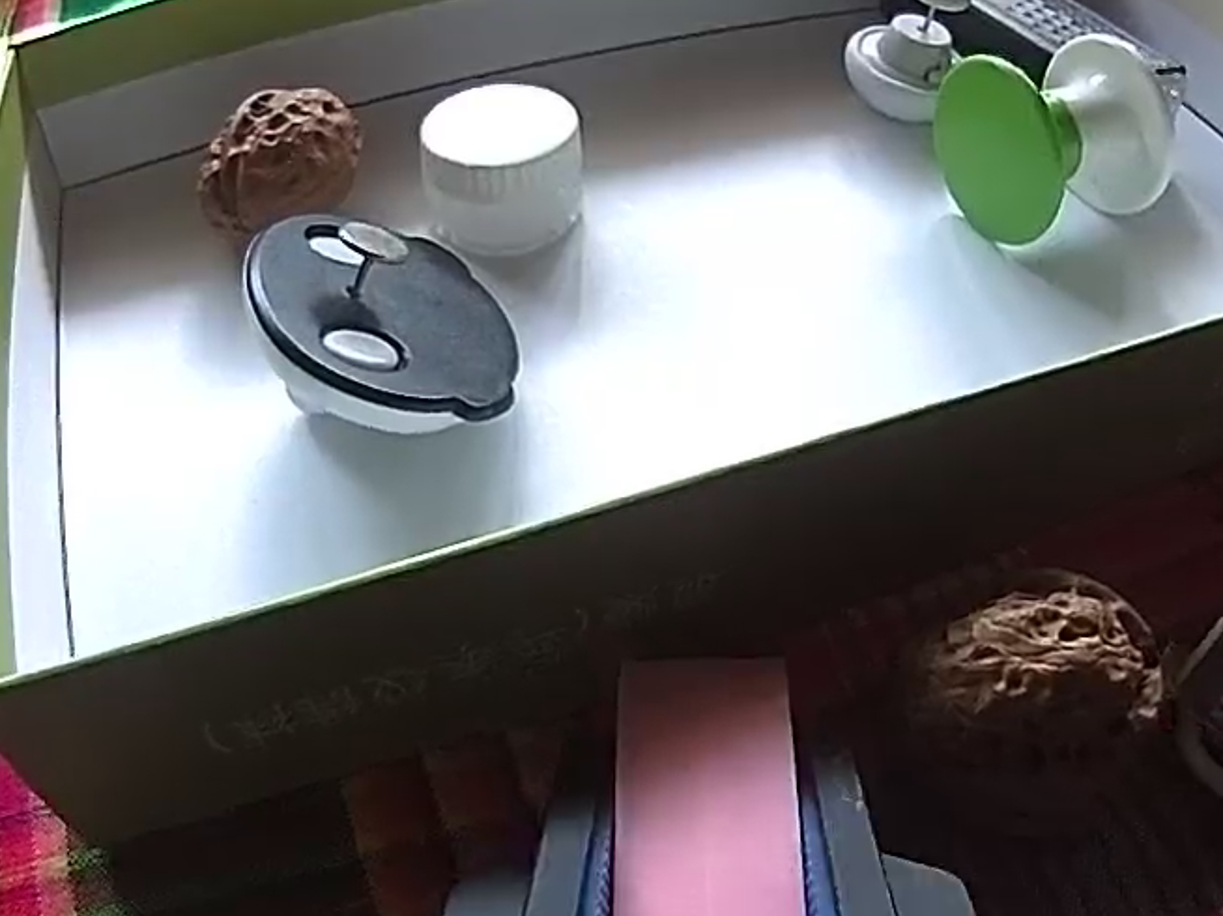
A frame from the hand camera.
If a radar at the camera scanned the scene, which of the loose walnut or the white cap at pixel (500, 165) would give the shorter echo delay? Answer: The loose walnut.
Viewing this photo upside down, on which side of the loose walnut does the black lid appear: right or left? Answer: Right.
Suppose someone exchanges the positions of the white cap at pixel (500, 165) and the loose walnut; where would the white cap at pixel (500, 165) sit relative to the loose walnut in the photo, right or left? Answer: Right.
In standard image coordinates, is the x value of the black lid less than half the image width? Answer: Yes.
Which way, left or right, is the correct direction to pan the camera to centre the green-rimmed cardboard box at pixel (365, 688)? Answer: Left.
Suppose the gripper picks items starting from the bottom of the frame and working up. Which of the black lid or the white cap at pixel (500, 165) does it pick first? Answer: The black lid.
